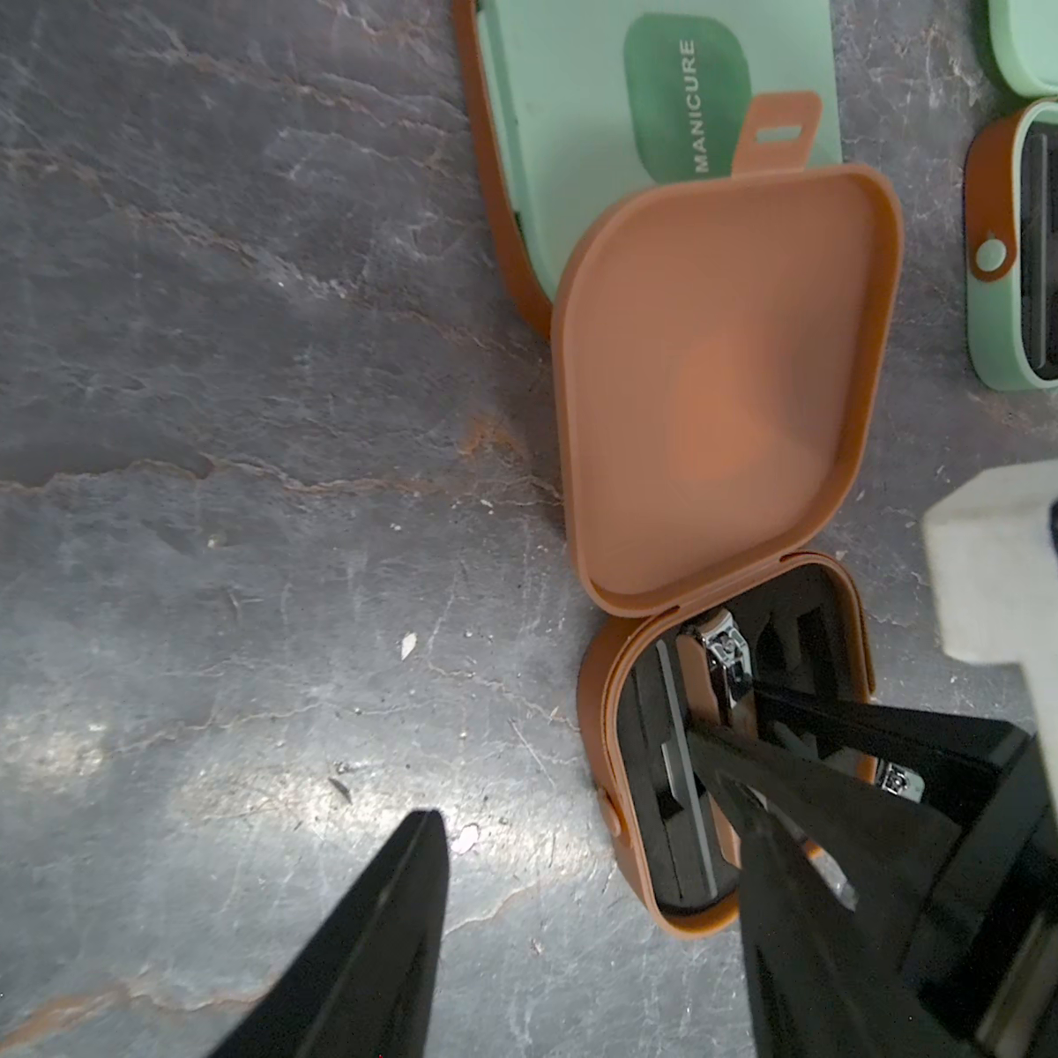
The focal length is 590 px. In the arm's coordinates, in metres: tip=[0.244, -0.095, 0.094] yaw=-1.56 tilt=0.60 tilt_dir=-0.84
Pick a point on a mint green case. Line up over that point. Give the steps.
Mint green case: at (623, 85)
Where the gripper would land: (452, 678)
Offset right in the image ≈ 0.040 m
Offset up in the image ≈ 0.146 m
Image right, in the arm's axes = (cos(yaw), sin(yaw)) = (cos(-1.56), sin(-1.56)) = (0.011, -1.000)
Image up, in the arm's axes = (-sin(yaw), cos(yaw)) = (1.000, 0.011)
Move = offset right × image right + offset up × image up = 0.040 × (0.011, -1.000) + 0.146 × (1.000, 0.011) = (0.146, -0.038) m
Goal = tip + move = (0.244, -0.095) + (0.146, -0.038) = (0.390, -0.133) m
Length of the move = √(0.146² + (-0.038)²) = 0.151 m
Lined up already (within 0.02 m)? 0.151 ≥ 0.02, so no
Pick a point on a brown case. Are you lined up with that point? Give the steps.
Brown case: at (730, 284)
Where the gripper would land: (452, 678)
Offset right in the image ≈ 0.062 m
Offset up in the image ≈ 0.099 m
Image right, in the arm's axes = (cos(yaw), sin(yaw)) = (cos(-1.56), sin(-1.56)) = (0.011, -1.000)
Image up, in the arm's axes = (-sin(yaw), cos(yaw)) = (1.000, 0.011)
Move = offset right × image right + offset up × image up = 0.062 × (0.011, -1.000) + 0.099 × (1.000, 0.011) = (0.100, -0.061) m
Goal = tip + move = (0.244, -0.095) + (0.100, -0.061) = (0.344, -0.156) m
Length of the move = √(0.100² + (-0.061)²) = 0.117 m
Lined up (within 0.02 m)? 0.117 ≥ 0.02, so no
